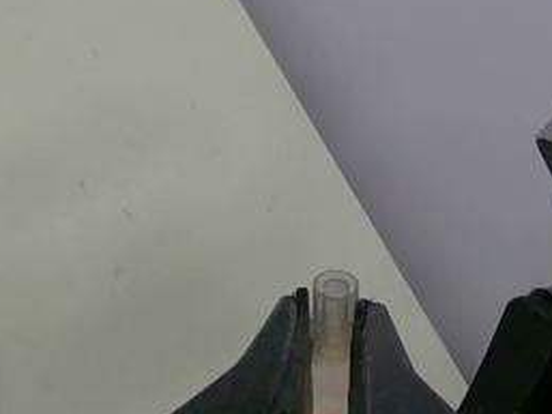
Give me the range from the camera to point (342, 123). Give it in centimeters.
83
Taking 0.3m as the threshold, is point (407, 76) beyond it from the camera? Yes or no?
Yes.
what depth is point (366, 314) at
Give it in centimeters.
13
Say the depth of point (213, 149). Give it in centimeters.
69
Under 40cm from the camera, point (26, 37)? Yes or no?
No.
